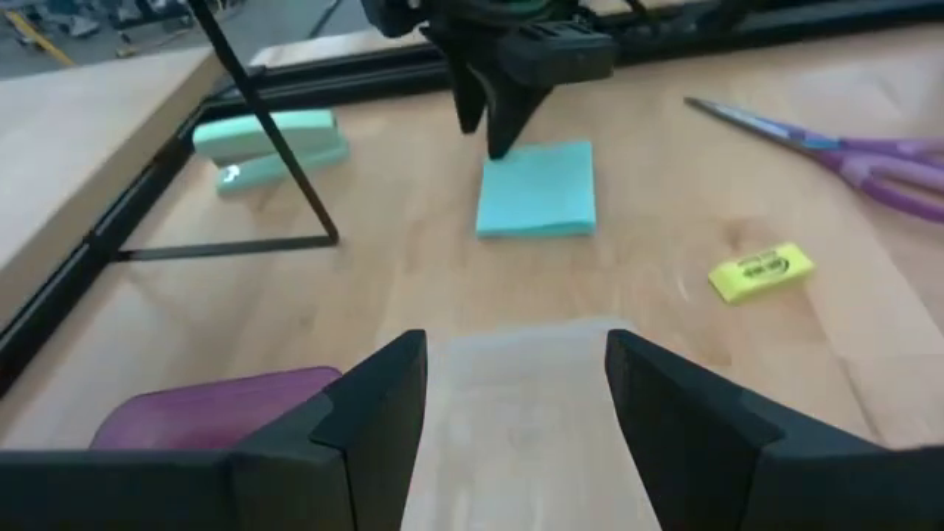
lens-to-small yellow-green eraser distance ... 25 cm.
